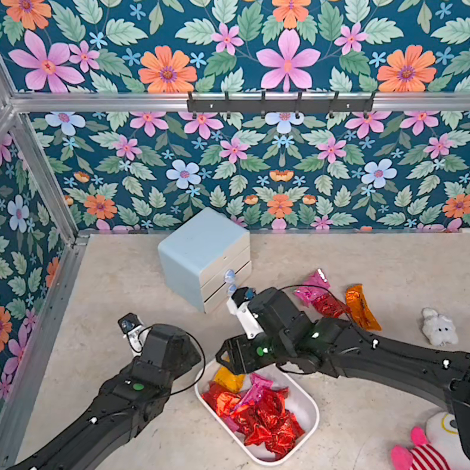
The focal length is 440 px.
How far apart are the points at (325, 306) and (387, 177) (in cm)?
38.1
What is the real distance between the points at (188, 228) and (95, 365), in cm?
37.0
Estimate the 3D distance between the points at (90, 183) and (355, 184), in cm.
69.4
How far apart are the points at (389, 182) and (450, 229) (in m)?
0.260
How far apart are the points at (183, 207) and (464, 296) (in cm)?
76.7
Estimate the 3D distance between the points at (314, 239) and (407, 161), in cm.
31.1
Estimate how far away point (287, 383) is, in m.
0.887
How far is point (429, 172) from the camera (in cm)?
111.9
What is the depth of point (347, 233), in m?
1.233
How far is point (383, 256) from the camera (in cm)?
117.3
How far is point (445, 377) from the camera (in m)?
0.503
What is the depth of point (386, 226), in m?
1.253
